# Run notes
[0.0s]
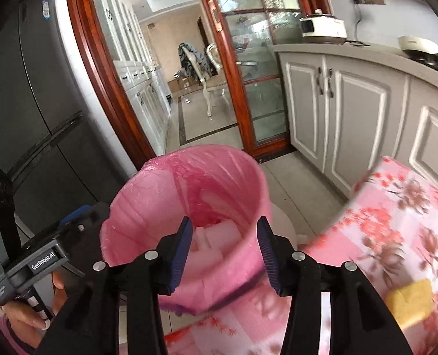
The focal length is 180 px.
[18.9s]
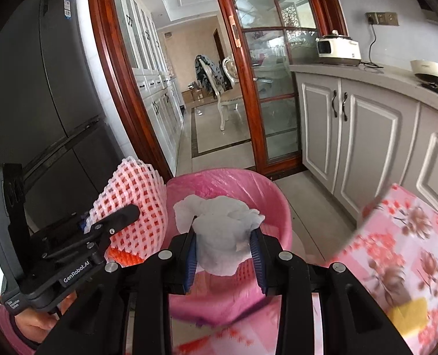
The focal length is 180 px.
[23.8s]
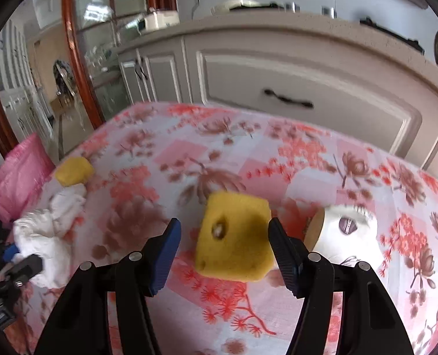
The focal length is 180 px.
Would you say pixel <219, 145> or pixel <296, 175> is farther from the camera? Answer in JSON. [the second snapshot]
{"value": "pixel <219, 145>"}
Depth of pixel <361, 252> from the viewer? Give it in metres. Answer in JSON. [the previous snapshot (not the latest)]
{"value_m": 0.179}
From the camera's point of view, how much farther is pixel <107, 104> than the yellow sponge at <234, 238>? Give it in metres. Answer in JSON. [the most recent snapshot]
{"value_m": 1.832}
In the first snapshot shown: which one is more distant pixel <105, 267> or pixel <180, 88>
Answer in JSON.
{"value": "pixel <180, 88>"}
